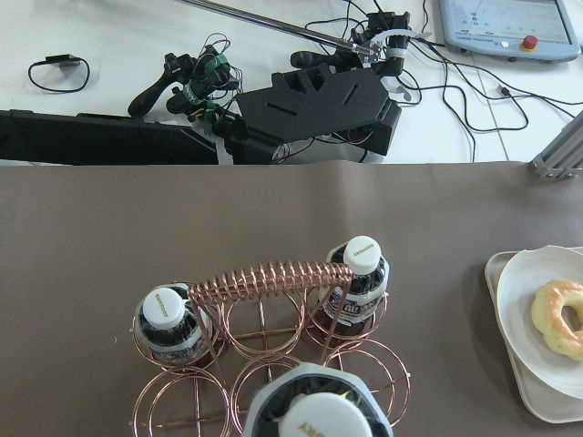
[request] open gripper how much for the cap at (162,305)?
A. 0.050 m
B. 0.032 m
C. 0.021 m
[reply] B
